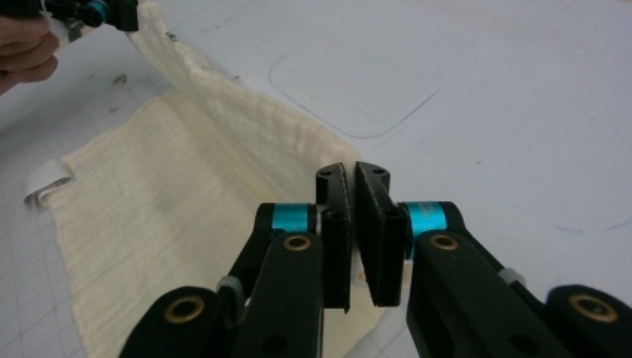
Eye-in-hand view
What is the direct line distance between the surface at [516, 267] and the surface at [237, 48]? I need it in cm.
Answer:
31.4
Measured from the camera, is the surface at [447, 251] farther than the surface at [535, 178]?
Answer:
No
Need the closer of the surface at [237, 48] and the surface at [516, 267] to the camera.
Answer:
surface at [516, 267]
